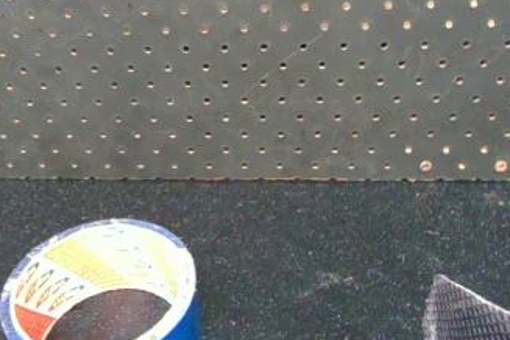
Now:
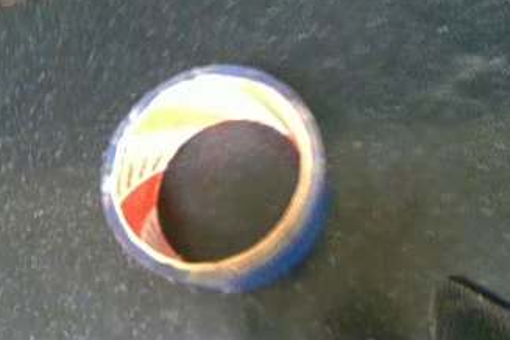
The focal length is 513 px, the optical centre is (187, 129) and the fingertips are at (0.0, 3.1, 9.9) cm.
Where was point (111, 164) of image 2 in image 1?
[20, 270]
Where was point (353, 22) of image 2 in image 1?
[245, 237]
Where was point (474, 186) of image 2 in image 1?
out of view
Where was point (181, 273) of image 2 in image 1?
out of view
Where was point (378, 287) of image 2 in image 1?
out of view
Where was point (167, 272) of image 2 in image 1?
out of view
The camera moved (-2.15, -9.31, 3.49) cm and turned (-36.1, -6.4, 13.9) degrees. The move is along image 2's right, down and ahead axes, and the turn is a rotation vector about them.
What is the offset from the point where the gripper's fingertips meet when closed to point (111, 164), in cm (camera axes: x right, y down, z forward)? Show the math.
Match in image 1: (20, 270)
Lens distortion: small
Without the rotation = (20, 270) rotated by (36.1, 6.4, -13.9) degrees = (79, -32)
Shift in y = -32 - 164 = -196 px
Pixels from centre = -32 - 129 = -161 px
Depth = (focal length · move down - pixels from centre · move ahead) / shift = (513 · (-9.31) - (-161) · 3.49) / (-196) = (-4776.03 - (-561.89)) / (-196) = -4214.14 / (-196) = 21.5 cm
Right of the camera = (x - centre x) · depth / focal length = (111 - 187) · 21.5 / 513 = -3.2 cm
Down from the camera = (y - centre y) · depth / focal length = (164 - 129) · 21.5 / 513 = 1.5 cm
From the fingertips = (right, down, depth) - fingertips = (-3.2, 1.5, 21.5) - (0.0, 3.1, 9.9) = (-3.2, -1.6, 11.6) cm
If I closed now, would that point be between the fingertips? no
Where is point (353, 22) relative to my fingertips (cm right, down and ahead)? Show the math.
Match in image 1: (245, 237)
Lens distortion: small
Without the rotation = (245, 237) rotated by (36.1, 6.4, -13.9) degrees = (297, -128)
Shift in y = -128 - 22 = -150 px
Pixels from centre = -128 - 129 = -257 px
Depth = (focal length · move down - pixels from centre · move ahead) / shift = (513 · (-9.31) - (-257) · 3.49) / (-150) = (-4776.03 - (-896.93)) / (-150) = -3879.1 / (-150) = 25.9 cm
Right of the camera = (x - centre x) · depth / focal length = (353 - 187) · 25.9 / 513 = 8.4 cm
Down from the camera = (y - centre y) · depth / focal length = (22 - 129) · 25.9 / 513 = -5.4 cm
From the fingertips = (right, down, depth) - fingertips = (8.4, -5.4, 25.9) - (0.0, 3.1, 9.9) = (8.4, -8.5, 16.0) cm
If I closed now, would that point be between the fingertips? no
